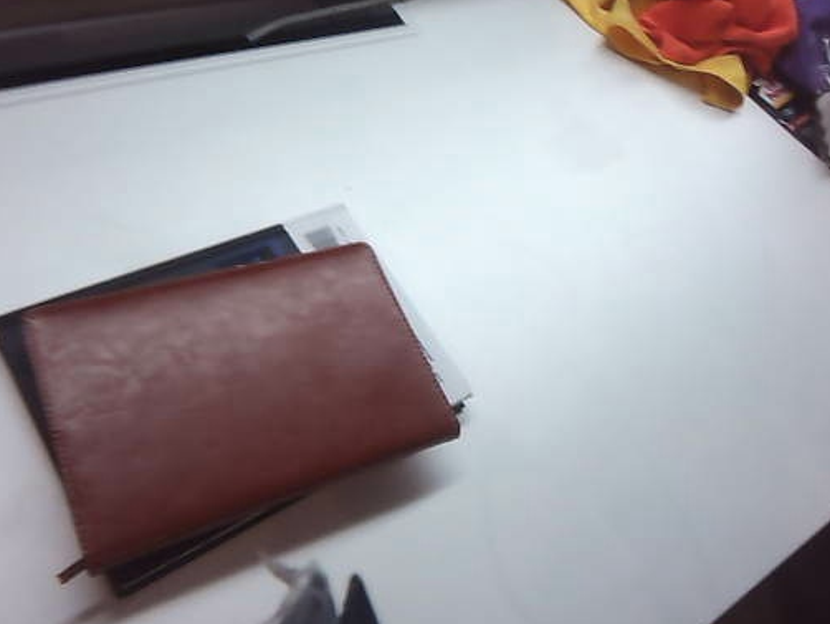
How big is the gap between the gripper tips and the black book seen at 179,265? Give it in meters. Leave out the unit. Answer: 0.428
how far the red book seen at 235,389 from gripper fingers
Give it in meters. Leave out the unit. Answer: 0.352
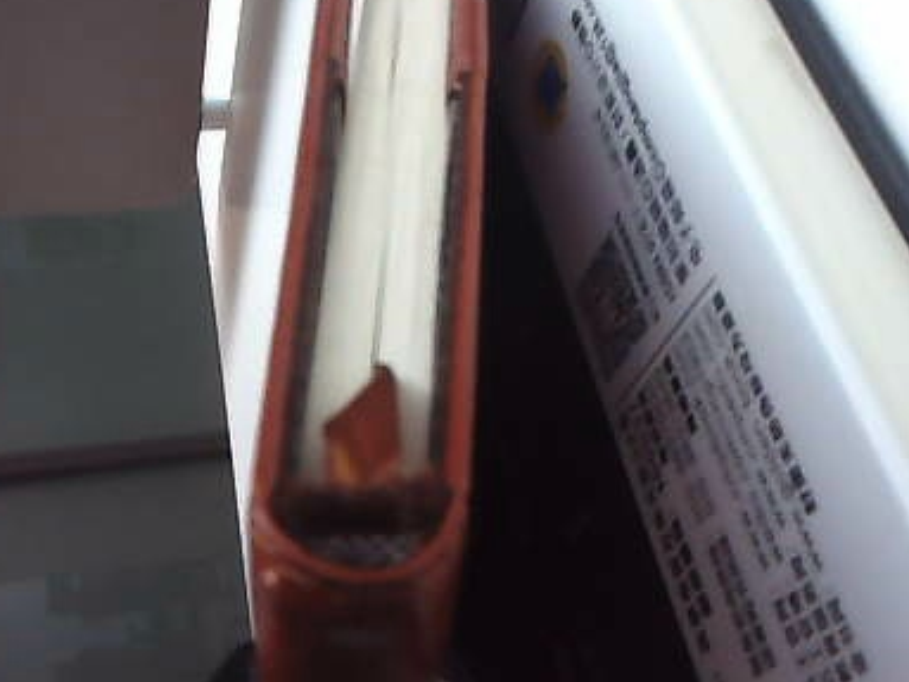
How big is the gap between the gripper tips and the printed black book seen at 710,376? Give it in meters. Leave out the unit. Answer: 0.063
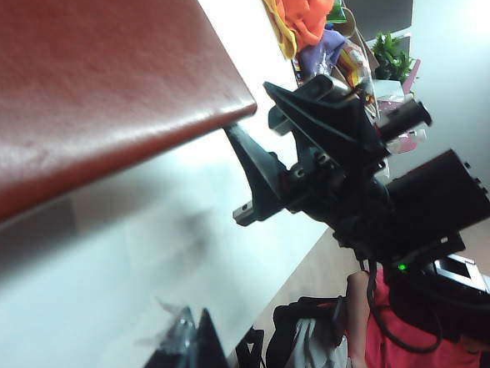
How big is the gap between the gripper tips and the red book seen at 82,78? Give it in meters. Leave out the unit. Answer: 0.110
